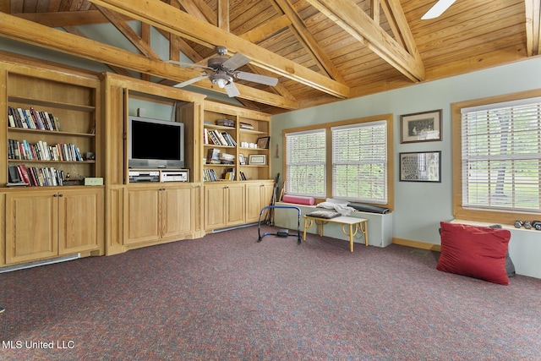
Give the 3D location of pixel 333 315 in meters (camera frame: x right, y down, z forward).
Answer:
(0.51, 1.09, 2.16)

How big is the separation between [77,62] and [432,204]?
5668mm

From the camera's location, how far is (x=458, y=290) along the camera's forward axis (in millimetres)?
2619

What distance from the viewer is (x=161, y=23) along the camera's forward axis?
2555mm

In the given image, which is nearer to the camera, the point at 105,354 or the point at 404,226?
the point at 105,354

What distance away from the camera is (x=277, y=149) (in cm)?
618

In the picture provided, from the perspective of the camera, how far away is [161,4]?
8.29 feet

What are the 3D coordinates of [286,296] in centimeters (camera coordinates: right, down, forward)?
(15, 108, 251)

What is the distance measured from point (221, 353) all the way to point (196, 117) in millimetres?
3849

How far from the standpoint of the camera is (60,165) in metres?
3.81

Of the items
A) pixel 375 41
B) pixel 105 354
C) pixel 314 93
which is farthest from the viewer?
pixel 314 93

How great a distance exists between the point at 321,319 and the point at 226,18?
329cm

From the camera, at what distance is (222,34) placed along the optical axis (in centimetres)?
304

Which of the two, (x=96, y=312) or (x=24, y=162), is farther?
(x=24, y=162)

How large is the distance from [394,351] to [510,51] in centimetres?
385

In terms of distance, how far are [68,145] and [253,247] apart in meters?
2.96

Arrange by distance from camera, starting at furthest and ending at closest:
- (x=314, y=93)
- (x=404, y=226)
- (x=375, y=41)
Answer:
(x=314, y=93) > (x=404, y=226) > (x=375, y=41)

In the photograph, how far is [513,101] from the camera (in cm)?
332

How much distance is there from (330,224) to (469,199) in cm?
207

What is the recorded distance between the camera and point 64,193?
3453 millimetres

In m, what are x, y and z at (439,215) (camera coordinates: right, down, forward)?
(2.47, 0.51, 3.91)

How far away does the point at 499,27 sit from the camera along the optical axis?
3281mm
